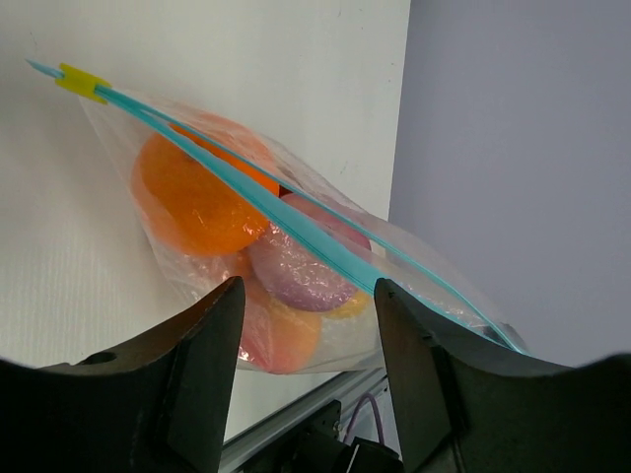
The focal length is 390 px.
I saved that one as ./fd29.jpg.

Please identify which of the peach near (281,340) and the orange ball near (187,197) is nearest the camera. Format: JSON {"estimate": "orange ball"}
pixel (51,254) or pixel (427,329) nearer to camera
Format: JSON {"estimate": "pixel (427,329)"}
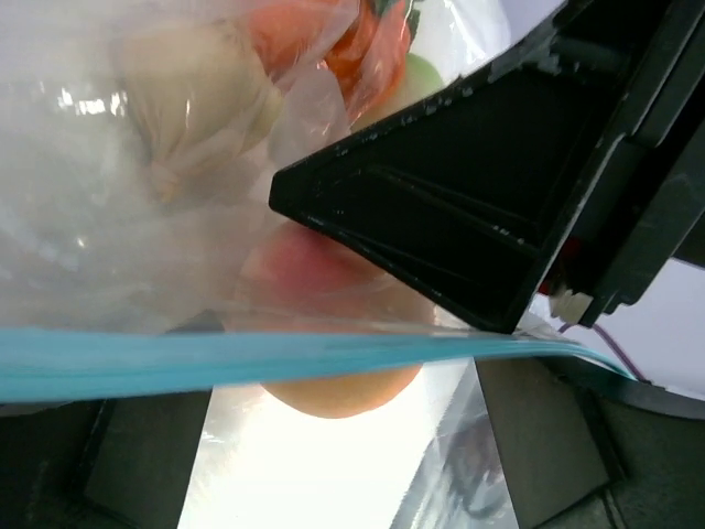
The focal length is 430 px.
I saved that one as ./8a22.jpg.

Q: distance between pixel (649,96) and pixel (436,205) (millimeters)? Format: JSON {"estimate_mm": 50}
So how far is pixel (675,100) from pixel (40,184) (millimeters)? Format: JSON {"estimate_mm": 153}
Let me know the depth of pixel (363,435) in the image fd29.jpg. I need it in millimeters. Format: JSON {"estimate_mm": 677}
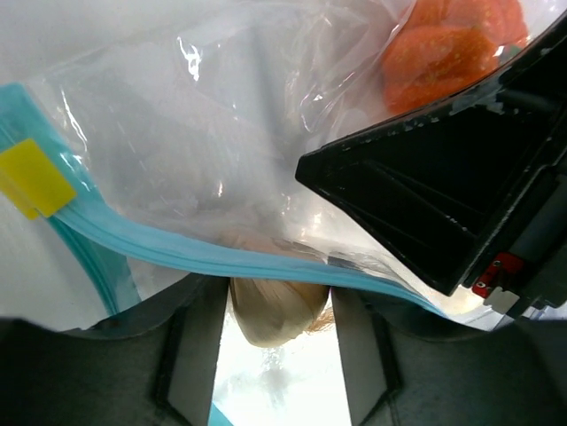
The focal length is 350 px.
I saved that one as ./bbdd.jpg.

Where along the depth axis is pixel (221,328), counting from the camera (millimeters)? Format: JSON {"estimate_mm": 124}
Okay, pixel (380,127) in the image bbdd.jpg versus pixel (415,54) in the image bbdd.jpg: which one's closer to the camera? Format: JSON {"estimate": "pixel (380,127) in the image bbdd.jpg"}
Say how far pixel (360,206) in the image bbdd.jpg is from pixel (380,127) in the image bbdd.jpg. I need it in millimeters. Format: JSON {"estimate_mm": 33}
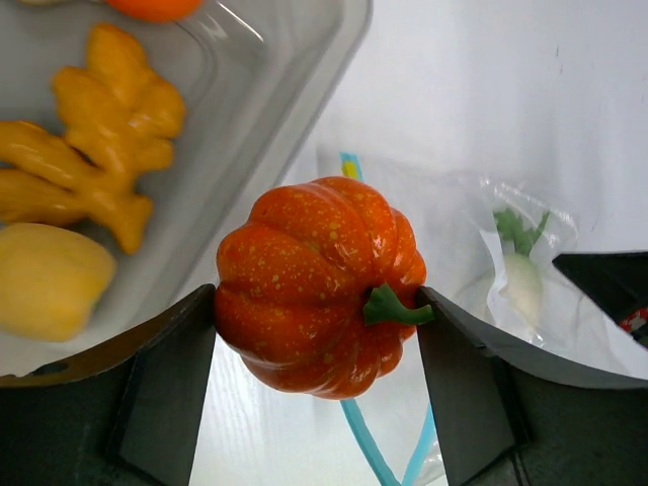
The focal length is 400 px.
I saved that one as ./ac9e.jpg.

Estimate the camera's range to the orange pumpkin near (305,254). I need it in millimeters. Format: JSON {"estimate_mm": 124}
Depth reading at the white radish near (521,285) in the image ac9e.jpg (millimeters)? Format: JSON {"estimate_mm": 422}
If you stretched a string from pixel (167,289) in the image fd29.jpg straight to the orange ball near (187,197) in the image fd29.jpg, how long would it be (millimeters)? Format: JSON {"estimate_mm": 140}
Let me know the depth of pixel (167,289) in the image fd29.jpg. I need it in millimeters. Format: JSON {"estimate_mm": 303}
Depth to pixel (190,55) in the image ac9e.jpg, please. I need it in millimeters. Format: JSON {"estimate_mm": 280}
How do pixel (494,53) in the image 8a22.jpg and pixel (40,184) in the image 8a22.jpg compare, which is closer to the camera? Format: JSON {"estimate": "pixel (40,184) in the image 8a22.jpg"}
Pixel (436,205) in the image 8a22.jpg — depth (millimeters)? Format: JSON {"estimate_mm": 114}
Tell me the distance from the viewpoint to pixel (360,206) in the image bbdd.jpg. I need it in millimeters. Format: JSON {"estimate_mm": 141}
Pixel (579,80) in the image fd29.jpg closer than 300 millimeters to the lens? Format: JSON {"estimate": false}
